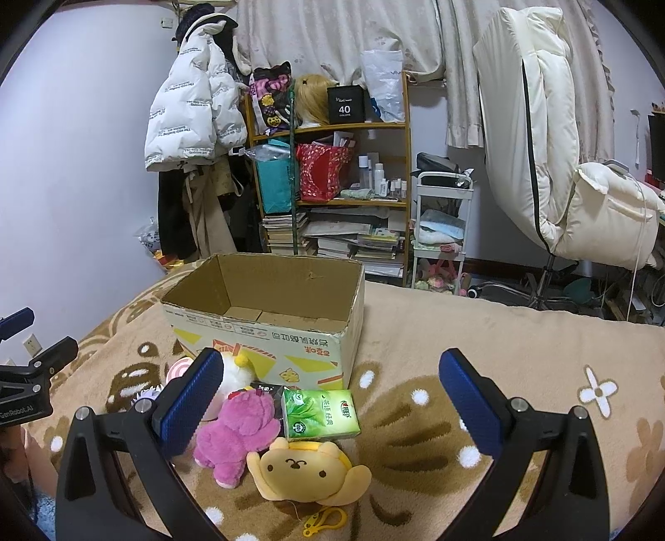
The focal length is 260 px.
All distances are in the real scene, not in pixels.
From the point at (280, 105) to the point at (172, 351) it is 1028 millimetres.
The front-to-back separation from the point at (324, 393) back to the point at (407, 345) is 98 millimetres.
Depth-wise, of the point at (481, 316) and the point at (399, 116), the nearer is the point at (481, 316).
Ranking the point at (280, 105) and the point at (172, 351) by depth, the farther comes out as the point at (280, 105).
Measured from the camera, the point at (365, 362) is 331 millimetres away.
